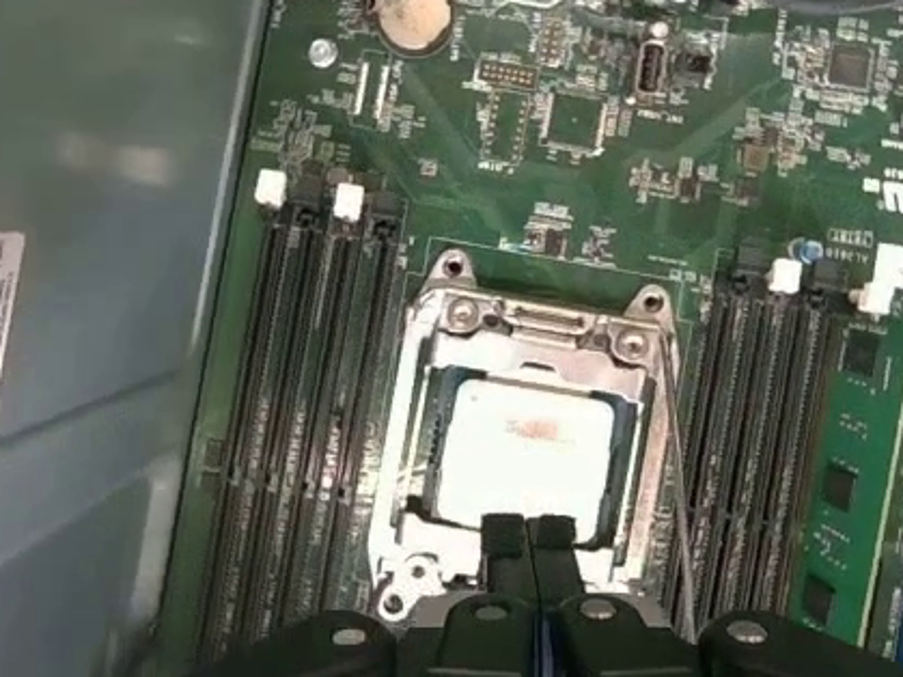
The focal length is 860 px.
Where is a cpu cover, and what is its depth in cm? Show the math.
Pixel: (537, 341)
Edge pixels: (386, 428), (663, 473)
Size in the image = √((663 - 386)² + (473 - 428)²) = 281 px
Real size ≈ 7.7 cm
Distance from the camera = focal length · real size / size in the image = 860 · 7.7 / 281 = 23.6 cm
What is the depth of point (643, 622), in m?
0.111
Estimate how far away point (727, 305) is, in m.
0.233
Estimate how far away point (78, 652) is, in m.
0.196
